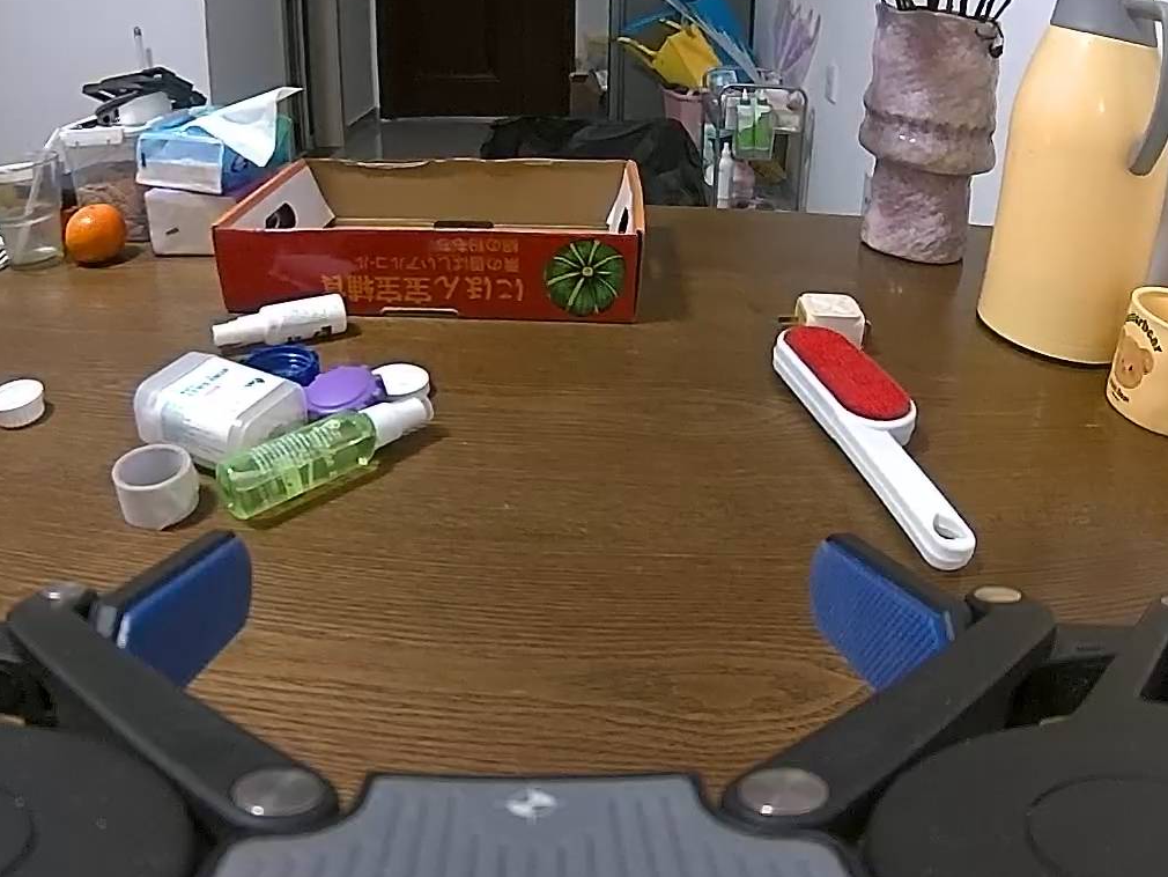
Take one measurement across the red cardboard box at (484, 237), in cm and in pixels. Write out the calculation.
Actual size ≈ 32.8 cm
Opposite edges: (213, 230), (642, 242)
Apparent size = √((642 − 213)² + (242 − 230)²) = 429 px
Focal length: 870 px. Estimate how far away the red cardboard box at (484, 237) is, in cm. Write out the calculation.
Depth = focal length × actual size ÷ apparent size = 870 × 32.8 ÷ 429 = 66.5 cm
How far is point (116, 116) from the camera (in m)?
0.828
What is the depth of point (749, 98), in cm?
213.5
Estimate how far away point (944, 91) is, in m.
0.696
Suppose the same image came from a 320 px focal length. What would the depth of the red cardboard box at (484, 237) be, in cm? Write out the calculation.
Depth = focal length × actual size ÷ apparent size = 320 × 32.8 ÷ 429 = 24.5 cm
